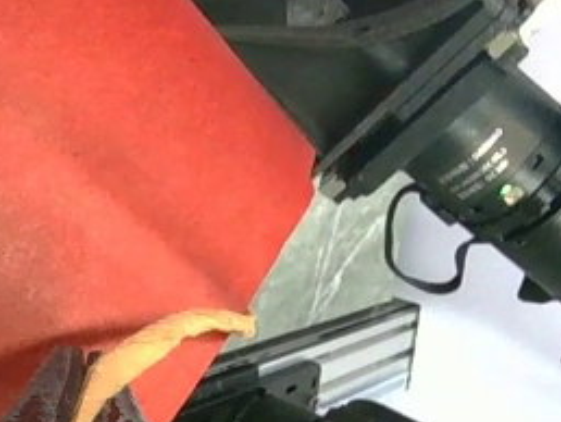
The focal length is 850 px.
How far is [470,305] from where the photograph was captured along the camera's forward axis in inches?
34.49

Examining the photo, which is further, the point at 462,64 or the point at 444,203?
the point at 444,203

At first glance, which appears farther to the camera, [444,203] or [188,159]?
[444,203]

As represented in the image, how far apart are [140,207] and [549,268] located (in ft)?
0.762

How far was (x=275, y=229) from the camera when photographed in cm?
17.2

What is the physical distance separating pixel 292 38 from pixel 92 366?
0.197 meters

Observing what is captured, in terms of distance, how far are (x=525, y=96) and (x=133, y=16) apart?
198 mm

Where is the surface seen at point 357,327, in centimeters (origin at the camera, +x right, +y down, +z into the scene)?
(6.9, 10.8, 80.7)

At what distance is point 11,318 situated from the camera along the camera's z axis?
0.151 meters

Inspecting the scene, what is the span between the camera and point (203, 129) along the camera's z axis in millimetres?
171

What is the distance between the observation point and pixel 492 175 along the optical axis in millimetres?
333

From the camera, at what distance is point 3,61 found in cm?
15.2

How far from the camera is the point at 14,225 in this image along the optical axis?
0.151 meters

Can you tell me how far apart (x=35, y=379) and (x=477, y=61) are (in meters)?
0.217

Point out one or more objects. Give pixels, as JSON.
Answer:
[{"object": "tan string handle", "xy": [157, 342]}]

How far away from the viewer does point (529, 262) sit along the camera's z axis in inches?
14.02

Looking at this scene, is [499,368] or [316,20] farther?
[499,368]

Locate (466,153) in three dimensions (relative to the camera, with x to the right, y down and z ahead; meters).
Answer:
(0.065, -0.020, 0.327)
